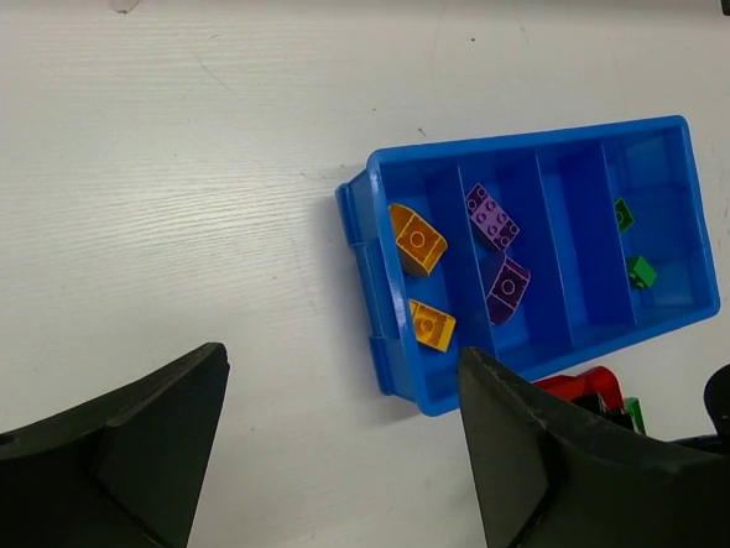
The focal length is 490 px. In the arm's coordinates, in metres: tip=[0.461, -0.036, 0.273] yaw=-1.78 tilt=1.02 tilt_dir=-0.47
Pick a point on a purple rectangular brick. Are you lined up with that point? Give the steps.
Purple rectangular brick: pixel (505, 278)
Spot straight below the gripper: (230, 346)
Gap right in the image ≈ 0.233 m
Gap up in the image ≈ 0.060 m
Image right, in the arm's axes = (cos(yaw), sin(yaw)) = (cos(-1.78), sin(-1.78)) = (-0.208, -0.978)
Image up, in the arm's axes = (-sin(yaw), cos(yaw)) = (0.978, -0.208)
Move = gap right · image right + gap up · image up = 0.233 · (-0.208, -0.978) + 0.060 · (0.978, -0.208) = (0.010, -0.240) m
Goal = tip + move = (0.461, -0.036) + (0.010, -0.240) = (0.471, -0.276) m
Length of the move = √(0.010² + (-0.240)²) = 0.240 m
Lined up (within 0.02 m)? 0.240 ≥ 0.02, so no
